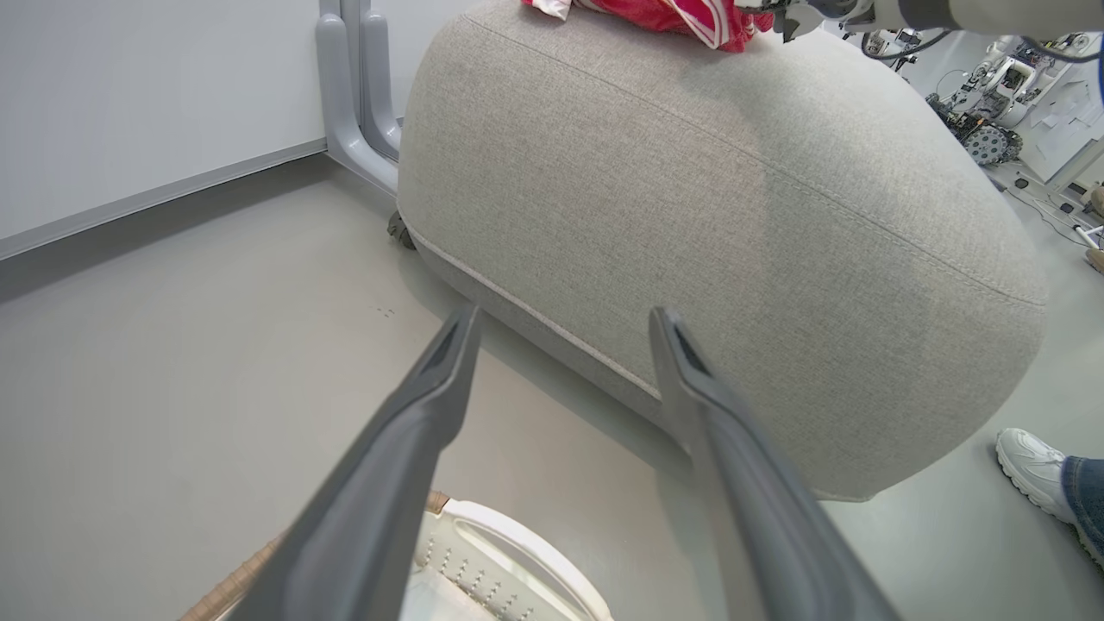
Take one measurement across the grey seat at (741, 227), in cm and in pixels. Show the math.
Physical span ~ 53.9 cm
Opposite edges: (440, 30), (1006, 400)
Apparent span = sqrt((1006 - 440)**2 + (400 - 30)**2) = 676 px
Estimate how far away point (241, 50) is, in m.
0.451
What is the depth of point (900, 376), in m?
0.291
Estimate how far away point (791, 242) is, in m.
0.292
